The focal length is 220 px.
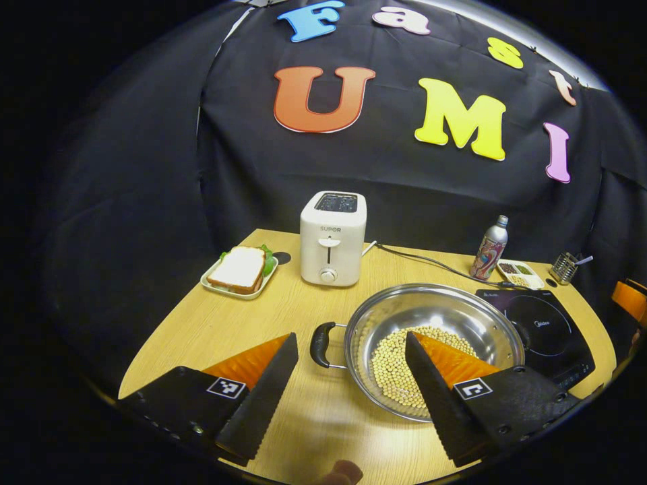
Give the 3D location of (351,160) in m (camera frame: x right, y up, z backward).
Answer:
(0.076, 0.278, -0.599)

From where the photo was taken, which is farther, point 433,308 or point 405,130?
point 405,130

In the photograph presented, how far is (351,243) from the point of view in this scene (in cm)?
36.9

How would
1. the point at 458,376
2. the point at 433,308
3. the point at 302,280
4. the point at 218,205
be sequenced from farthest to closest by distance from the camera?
1. the point at 218,205
2. the point at 302,280
3. the point at 433,308
4. the point at 458,376

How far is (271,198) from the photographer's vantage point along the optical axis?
26.12 inches

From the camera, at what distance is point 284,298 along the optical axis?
38.4cm

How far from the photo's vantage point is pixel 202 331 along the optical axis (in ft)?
0.957

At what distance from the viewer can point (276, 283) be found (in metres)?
0.421

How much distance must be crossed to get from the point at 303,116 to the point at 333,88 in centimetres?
14.4

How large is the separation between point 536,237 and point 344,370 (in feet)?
2.951

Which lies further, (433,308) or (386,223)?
(386,223)

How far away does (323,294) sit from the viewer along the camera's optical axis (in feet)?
1.316

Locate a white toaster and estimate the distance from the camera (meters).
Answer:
(333, 238), 0.365 meters

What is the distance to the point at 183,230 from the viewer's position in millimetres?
593

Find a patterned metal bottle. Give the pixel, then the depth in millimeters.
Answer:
(489,248), 393 millimeters

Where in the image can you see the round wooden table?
(211,327)

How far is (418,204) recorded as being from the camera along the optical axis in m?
0.625

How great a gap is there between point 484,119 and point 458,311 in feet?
2.354

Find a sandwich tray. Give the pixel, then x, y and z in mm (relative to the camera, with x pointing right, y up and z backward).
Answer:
(238,271), at (-166, -62, -390)

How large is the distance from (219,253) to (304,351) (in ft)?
1.942

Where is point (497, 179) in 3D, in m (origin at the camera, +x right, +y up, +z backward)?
(0.584, 0.257, -0.534)
